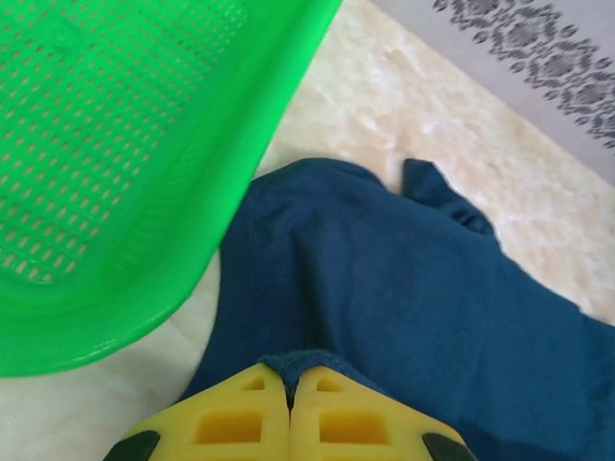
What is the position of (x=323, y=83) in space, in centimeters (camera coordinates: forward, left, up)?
(37.6, -1.3, 13.0)

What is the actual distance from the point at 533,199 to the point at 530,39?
0.566ft

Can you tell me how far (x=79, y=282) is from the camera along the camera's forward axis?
0.221m

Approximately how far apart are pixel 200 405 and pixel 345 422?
0.99 inches

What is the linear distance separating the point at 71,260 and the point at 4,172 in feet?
0.194

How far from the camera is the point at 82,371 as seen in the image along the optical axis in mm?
211

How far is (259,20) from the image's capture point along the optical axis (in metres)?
0.346

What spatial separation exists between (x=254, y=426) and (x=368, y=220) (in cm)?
26.2

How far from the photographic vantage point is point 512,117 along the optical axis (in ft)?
1.734

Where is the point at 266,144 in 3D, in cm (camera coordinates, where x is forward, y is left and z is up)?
(19.7, 1.9, 4.0)

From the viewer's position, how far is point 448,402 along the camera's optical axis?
1.030ft

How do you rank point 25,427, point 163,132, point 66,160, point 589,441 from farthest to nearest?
point 589,441, point 163,132, point 66,160, point 25,427

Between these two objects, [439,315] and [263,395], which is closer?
[263,395]

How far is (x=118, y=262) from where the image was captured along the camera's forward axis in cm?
22.1

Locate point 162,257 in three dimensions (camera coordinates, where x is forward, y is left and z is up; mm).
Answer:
(159, 55, -10)

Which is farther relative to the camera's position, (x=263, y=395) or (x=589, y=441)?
(x=589, y=441)

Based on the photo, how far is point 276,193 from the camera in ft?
0.966

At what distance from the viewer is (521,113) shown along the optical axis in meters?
0.538

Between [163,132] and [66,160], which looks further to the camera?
[163,132]

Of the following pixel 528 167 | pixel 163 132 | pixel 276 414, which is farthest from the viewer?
pixel 528 167

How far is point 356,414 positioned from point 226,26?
33.4 centimetres

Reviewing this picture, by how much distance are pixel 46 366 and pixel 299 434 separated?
98 mm

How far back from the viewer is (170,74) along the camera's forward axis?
0.959 feet
